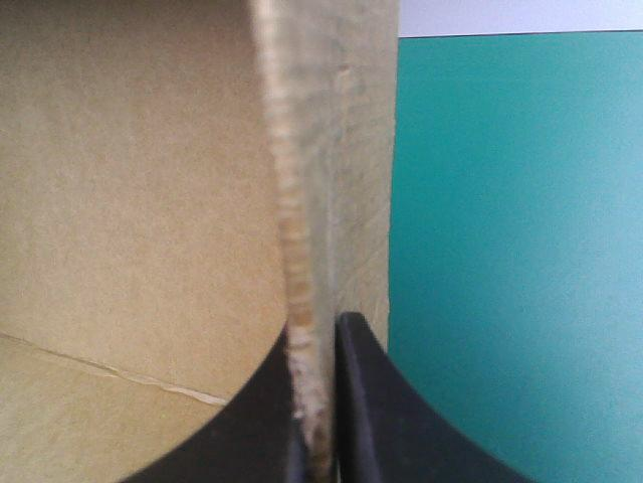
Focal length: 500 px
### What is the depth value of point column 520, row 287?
It's about 348 millimeters away.

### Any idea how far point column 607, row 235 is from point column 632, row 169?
Looks like 52 millimeters.

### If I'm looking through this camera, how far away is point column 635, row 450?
Approximately 279 millimeters.

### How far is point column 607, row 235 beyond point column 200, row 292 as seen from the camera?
Looks like 147 millimeters.

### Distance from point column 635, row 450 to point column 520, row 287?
I get 113 millimeters.

